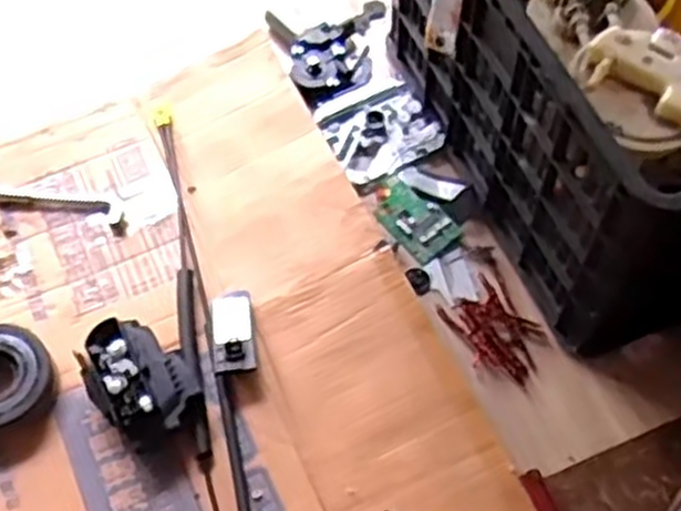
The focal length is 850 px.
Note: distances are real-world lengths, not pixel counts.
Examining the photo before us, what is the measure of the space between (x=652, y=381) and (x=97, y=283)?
57.6 cm

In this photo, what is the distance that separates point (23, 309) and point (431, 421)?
0.43 m

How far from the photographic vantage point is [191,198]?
3.083 feet

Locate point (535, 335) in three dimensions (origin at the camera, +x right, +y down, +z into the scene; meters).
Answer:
(0.198, 0.081, 0.859)

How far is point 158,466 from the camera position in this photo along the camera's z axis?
79.7 centimetres

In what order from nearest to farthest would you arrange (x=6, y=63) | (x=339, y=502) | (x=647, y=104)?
(x=647, y=104) < (x=339, y=502) < (x=6, y=63)

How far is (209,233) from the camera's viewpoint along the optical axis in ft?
3.00

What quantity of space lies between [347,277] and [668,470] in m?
0.36

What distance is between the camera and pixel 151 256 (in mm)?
911

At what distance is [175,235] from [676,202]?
0.52 metres

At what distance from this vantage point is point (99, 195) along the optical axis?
952 millimetres

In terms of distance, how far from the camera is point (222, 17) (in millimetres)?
1086

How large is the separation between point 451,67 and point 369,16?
9.26 inches

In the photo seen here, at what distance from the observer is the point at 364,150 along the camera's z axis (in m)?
0.98

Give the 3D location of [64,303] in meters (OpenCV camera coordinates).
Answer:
(-0.284, 0.050, 0.894)

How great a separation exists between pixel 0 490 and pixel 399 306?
407 mm

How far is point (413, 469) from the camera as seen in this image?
768 mm

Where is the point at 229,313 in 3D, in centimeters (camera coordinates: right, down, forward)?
(-11.0, 5.7, 85.3)

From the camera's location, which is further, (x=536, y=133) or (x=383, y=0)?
(x=383, y=0)

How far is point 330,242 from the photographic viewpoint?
88.3cm

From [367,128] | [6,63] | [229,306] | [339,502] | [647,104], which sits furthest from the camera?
[6,63]

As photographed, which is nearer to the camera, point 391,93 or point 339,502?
point 339,502
